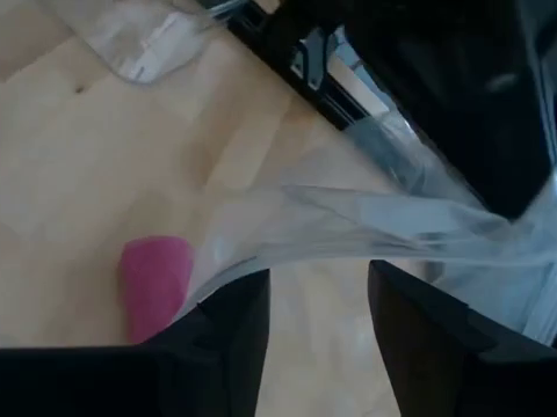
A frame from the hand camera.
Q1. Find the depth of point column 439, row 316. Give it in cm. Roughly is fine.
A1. about 7 cm

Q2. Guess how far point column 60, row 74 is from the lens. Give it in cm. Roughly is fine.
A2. about 32 cm

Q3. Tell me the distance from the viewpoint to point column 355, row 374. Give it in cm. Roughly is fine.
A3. about 38 cm

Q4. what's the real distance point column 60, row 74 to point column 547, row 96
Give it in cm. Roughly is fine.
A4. about 35 cm

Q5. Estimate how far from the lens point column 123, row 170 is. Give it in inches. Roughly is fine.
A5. about 13 in

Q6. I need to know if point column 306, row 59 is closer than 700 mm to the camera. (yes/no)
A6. yes

